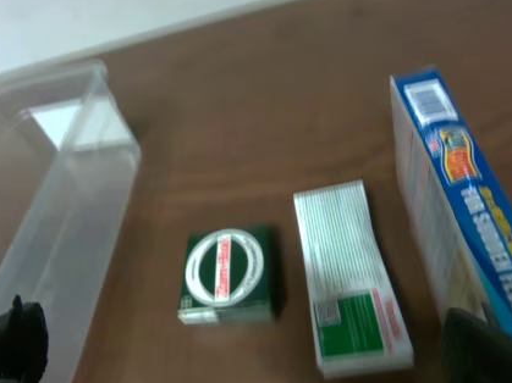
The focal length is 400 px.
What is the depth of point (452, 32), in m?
0.397
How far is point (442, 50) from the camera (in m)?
0.384
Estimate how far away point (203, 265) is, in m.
0.275
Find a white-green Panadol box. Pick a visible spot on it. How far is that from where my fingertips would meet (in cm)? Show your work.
Where the fingertips would meet: pixel (241, 338), depth ≈ 9.5 cm
White-green Panadol box: pixel (361, 336), depth ≈ 21.7 cm
Forward = object depth - fingertip depth = 21.7 - 9.5 = 12.2 cm
Right of the fingertips ≈ 6.6 cm
Down from the fingertips ≈ 4.4 cm
Distance = √(forward² + right² + down²) = √(12.2² + 6.6² + 4.4²) = 14.6 cm
